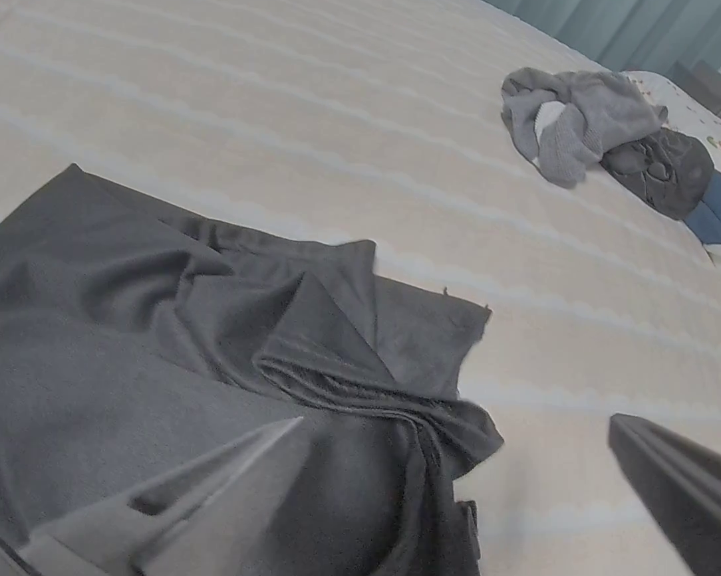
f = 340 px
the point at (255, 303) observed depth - 0.178 metres.
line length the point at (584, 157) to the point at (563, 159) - 0.027 metres.
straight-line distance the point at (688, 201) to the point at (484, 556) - 0.528 metres.
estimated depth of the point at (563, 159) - 0.306 metres.
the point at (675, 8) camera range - 0.730 metres.
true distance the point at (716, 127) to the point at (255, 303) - 1.272 metres.
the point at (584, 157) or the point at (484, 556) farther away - The point at (584, 157).
